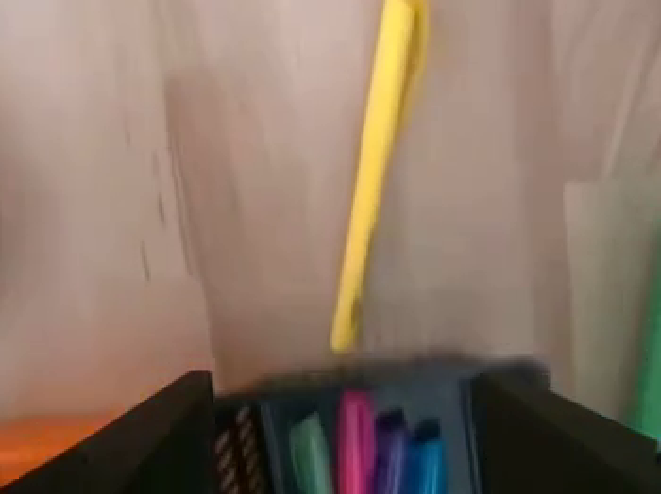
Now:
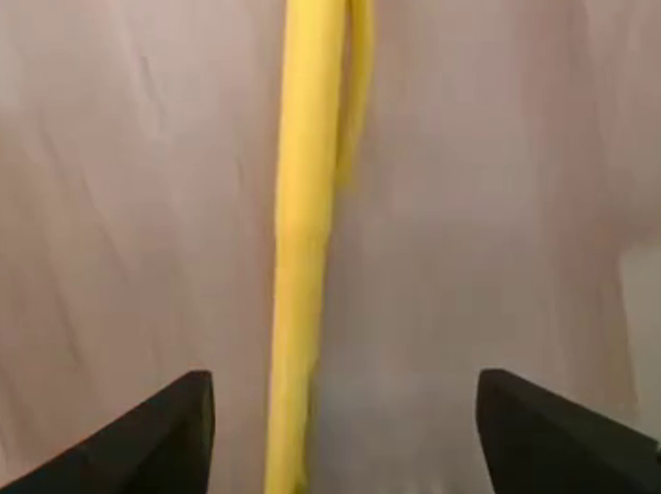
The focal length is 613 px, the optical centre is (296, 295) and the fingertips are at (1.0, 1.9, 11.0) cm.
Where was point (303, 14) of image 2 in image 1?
[390, 29]
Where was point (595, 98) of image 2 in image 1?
[555, 92]
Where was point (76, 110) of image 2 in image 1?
[255, 73]
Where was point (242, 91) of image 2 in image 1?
[350, 70]
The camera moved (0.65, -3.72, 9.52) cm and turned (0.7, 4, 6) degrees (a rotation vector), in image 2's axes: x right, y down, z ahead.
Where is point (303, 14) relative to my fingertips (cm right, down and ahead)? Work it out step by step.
Same point in image 1: (390, 29)
Lens distortion: small, but the point shifts too little to triangulate reliably
Depth ≈ 11.2 cm
Right of the camera = (x - centre x) · depth / focal length = (303 - 296) · 11.2 / 613 = 0.1 cm
Down from the camera = (y - centre y) · depth / focal length = (14 - 295) · 11.2 / 613 = -5.1 cm
Offset = (right, down, depth) - fingertips = (0.1, -5.1, 11.2) - (1.0, 1.9, 11.0) = (-0.9, -7.0, 0.2) cm
Would closing now pinch that exact spot? no
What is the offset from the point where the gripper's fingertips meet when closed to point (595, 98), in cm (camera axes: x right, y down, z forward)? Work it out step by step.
Same point in image 1: (555, 92)
Lens distortion: small
Without the rotation = (555, 92) rotated by (-0.7, -4, -6) degrees = (484, 82)
Parallax in x = 484 - 595 = -111 px
Pixels from centre = 484 - 296 = 188 px
Depth = (focal length · move right - pixels from centre · move ahead) / parallax = (613 · 0.65 - 188 · 9.52) / (-111) = (398.45 - 1789.76) / (-111) = -1391.31 / (-111) = 12.5 cm
Right of the camera = (x - centre x) · depth / focal length = (595 - 296) · 12.5 / 613 = 6.1 cm
Down from the camera = (y - centre y) · depth / focal length = (98 - 295) · 12.5 / 613 = -4.0 cm
Offset = (right, down, depth) - fingertips = (6.1, -4.0, 12.5) - (1.0, 1.9, 11.0) = (5.1, -5.9, 1.5) cm
Would closing now pinch that exact spot? no
